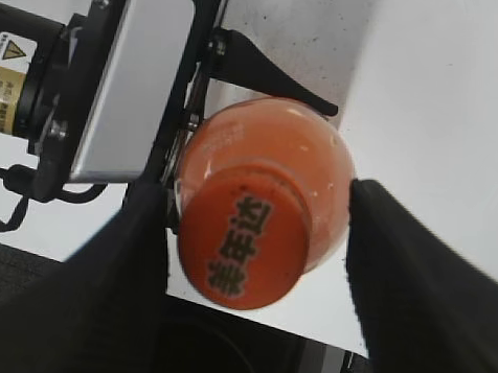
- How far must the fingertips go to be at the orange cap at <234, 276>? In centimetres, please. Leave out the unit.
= 1.4
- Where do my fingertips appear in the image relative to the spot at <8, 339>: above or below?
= above
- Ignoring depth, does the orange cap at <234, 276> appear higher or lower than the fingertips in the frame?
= lower
